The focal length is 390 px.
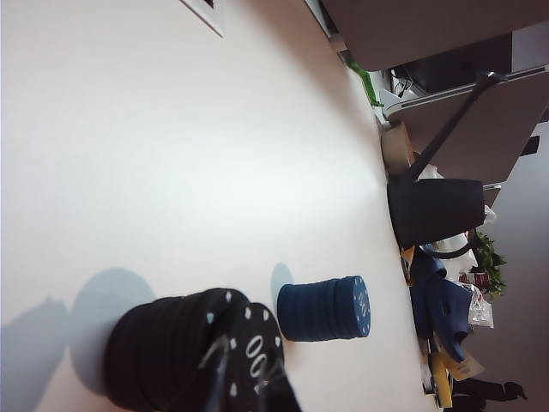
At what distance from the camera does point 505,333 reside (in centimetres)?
336.3

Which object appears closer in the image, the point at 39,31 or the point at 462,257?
the point at 39,31

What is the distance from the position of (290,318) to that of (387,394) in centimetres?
31.7

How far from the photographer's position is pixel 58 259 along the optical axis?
0.420 ft

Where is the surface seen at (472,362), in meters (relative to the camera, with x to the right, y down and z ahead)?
(0.418, 0.342, 0.860)

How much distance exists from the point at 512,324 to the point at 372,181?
133.49 inches

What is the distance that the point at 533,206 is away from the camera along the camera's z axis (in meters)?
3.222

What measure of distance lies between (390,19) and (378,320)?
1.289ft

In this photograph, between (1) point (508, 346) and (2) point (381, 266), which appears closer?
(2) point (381, 266)

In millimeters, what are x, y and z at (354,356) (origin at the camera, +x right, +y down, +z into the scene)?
(75, 154, 403)

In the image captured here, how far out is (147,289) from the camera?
16.1cm

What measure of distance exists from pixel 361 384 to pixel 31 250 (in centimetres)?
37.1

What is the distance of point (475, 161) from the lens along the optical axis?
1.285m

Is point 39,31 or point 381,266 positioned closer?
point 39,31

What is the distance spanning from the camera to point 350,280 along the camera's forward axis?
0.250 meters

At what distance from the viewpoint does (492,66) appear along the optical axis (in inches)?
40.97

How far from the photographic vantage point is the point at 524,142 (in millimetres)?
1134

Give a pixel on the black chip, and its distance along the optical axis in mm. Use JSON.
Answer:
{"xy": [248, 331], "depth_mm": 124}
